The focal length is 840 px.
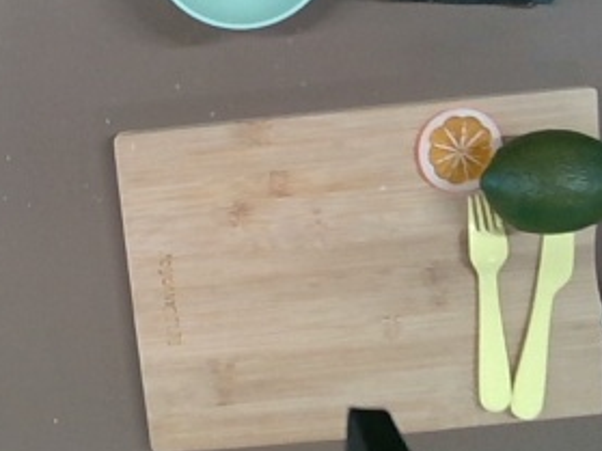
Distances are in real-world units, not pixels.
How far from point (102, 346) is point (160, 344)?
0.151 feet

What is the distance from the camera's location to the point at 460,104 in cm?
58.8

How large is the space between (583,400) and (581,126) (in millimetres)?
200

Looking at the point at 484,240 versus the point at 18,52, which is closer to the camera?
the point at 18,52

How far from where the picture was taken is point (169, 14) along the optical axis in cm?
55.7

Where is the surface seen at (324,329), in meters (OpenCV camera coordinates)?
(0.015, 0.072, 0.616)

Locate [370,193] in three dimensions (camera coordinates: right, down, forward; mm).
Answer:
(46, -23, 593)

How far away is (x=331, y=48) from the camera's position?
0.577m

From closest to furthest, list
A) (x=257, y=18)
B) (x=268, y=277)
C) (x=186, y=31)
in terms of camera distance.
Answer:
(x=257, y=18) → (x=186, y=31) → (x=268, y=277)

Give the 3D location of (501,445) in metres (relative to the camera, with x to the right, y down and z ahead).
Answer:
(0.144, 0.160, 0.671)

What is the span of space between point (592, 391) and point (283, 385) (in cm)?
22.1

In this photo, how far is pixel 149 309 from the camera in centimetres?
59.7

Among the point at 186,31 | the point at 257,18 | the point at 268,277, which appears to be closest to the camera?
the point at 257,18

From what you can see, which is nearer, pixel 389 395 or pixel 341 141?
pixel 341 141

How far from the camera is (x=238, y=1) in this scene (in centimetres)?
53.7

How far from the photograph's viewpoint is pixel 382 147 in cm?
58.6

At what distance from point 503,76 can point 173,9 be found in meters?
0.232

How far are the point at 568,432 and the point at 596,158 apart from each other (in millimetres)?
232

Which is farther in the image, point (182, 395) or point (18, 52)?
point (182, 395)

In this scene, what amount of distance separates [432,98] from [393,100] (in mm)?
27

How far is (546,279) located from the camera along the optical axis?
2.047ft

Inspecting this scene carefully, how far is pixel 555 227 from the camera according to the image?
1.844 feet

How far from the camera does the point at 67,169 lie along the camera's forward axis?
57.6 cm
